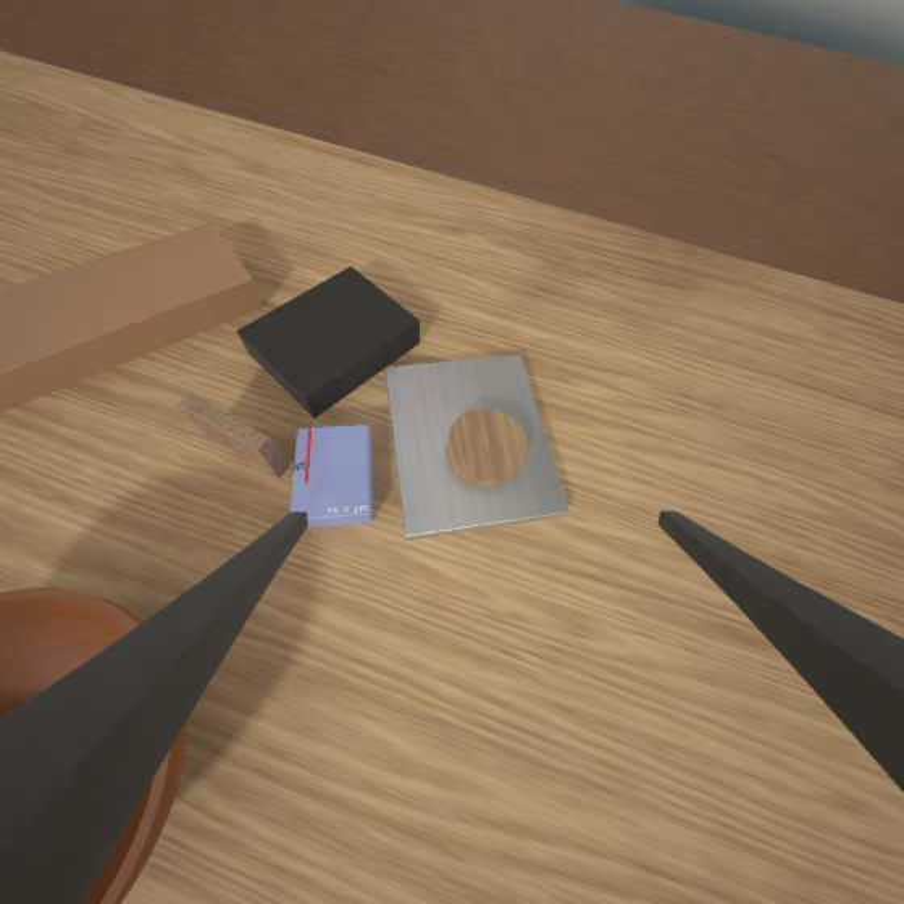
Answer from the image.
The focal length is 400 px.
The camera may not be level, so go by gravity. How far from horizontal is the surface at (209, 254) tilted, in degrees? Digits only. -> 0
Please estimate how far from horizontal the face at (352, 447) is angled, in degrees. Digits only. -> 0
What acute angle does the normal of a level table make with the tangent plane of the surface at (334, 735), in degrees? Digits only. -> 90
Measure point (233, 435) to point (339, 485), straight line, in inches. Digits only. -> 2.4
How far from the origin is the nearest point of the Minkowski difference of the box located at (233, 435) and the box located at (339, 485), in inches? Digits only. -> 0.3
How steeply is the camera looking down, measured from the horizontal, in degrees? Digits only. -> 63
